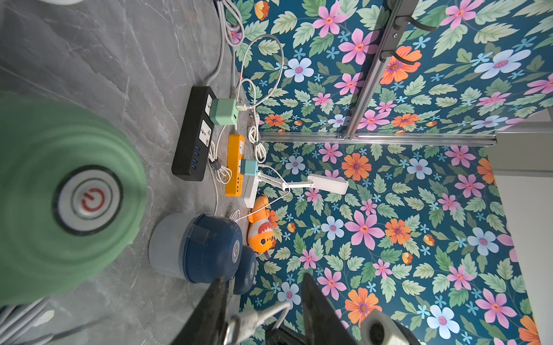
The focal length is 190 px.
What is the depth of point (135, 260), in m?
0.247
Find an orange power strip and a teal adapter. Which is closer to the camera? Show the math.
Orange power strip: at (237, 141), depth ~ 52.3 cm
Teal adapter: at (223, 114), depth ~ 34.6 cm
Comparison: 34.6 < 52.3
Closer: teal adapter
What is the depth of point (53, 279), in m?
0.078
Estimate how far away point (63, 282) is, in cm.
8.2
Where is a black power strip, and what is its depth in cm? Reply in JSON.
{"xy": [196, 128], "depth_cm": 31.9}
